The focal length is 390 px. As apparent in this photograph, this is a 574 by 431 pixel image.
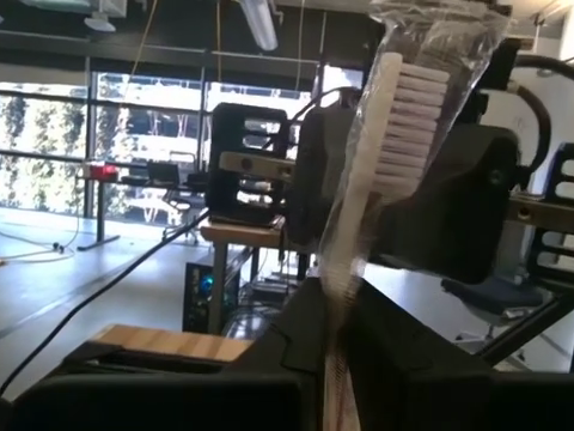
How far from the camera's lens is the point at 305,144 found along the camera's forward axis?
0.16 metres

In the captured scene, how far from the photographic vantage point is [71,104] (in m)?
4.63

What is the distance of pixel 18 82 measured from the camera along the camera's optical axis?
182.09 inches

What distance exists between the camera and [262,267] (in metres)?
3.12

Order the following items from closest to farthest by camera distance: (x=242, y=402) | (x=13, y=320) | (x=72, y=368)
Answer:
(x=242, y=402) < (x=72, y=368) < (x=13, y=320)

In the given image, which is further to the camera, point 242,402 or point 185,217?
point 185,217

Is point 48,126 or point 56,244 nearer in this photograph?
point 56,244

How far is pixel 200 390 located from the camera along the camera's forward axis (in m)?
0.04

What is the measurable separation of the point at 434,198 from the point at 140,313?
9.742ft

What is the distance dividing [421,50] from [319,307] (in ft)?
0.22

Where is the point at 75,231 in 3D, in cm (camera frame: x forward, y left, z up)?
(447.8, 240.9, -18.6)

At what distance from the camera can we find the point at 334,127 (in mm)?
151

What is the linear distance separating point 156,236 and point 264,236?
3191mm

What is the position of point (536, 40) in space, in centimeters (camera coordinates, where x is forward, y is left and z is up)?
(437.7, -290.3, 204.0)

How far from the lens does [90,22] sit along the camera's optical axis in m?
4.40

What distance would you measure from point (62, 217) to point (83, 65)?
1814 millimetres

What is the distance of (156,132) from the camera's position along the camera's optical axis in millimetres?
4708
